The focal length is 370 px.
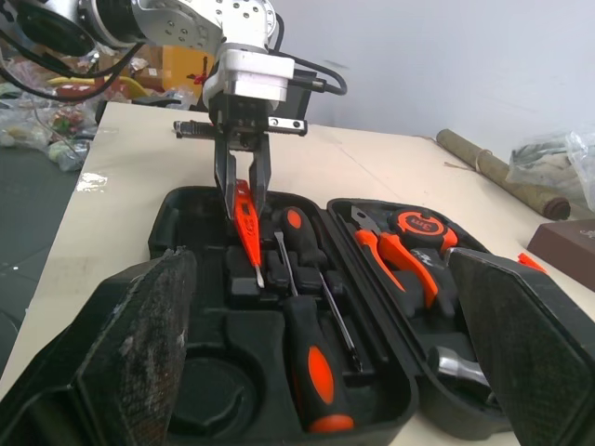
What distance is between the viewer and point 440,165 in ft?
2.265

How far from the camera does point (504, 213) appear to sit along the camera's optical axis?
0.537 meters

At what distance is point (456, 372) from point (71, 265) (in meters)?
0.272

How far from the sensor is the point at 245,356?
0.200m

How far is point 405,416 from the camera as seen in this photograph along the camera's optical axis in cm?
17.4

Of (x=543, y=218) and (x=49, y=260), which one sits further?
(x=543, y=218)

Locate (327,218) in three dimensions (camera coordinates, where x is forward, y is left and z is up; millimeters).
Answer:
(343, -28, 4)

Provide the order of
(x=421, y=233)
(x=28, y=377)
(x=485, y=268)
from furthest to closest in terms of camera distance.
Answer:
(x=421, y=233)
(x=485, y=268)
(x=28, y=377)

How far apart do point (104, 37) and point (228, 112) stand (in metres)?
0.163

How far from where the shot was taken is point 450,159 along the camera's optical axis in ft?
2.443

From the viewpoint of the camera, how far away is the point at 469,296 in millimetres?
88

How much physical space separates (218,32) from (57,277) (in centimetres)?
22.6

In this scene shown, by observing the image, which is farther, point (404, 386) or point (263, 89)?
point (263, 89)

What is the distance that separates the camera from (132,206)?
0.348 m

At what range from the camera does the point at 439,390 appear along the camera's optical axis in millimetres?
193

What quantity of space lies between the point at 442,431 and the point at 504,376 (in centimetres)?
15.7

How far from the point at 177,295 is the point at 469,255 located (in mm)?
71

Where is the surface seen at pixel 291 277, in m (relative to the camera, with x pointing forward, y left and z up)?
(0.268, 0.005, -0.040)

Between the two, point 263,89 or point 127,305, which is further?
point 263,89

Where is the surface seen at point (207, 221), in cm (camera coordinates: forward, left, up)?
(32.5, 8.0, 0.1)

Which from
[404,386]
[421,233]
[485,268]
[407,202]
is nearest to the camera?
[485,268]

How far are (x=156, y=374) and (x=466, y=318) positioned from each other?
2.82 inches

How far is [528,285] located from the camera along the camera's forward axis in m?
0.068
